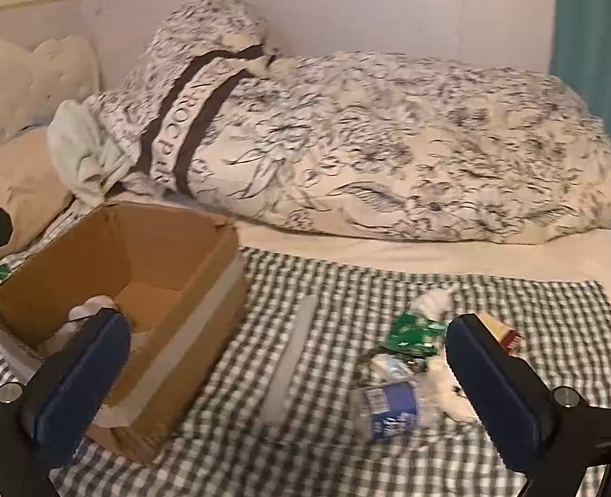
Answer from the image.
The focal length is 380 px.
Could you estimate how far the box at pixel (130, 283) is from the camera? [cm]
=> Looks like 57.5 cm.
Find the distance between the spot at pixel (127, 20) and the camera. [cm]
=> About 135.7 cm from the camera.
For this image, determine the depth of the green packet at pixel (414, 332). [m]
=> Maybe 0.445 m.
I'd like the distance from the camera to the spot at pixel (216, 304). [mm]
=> About 419 mm from the camera.
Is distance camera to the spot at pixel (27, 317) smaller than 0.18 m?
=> no
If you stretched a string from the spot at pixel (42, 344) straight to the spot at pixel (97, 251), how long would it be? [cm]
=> approx 17.6 cm
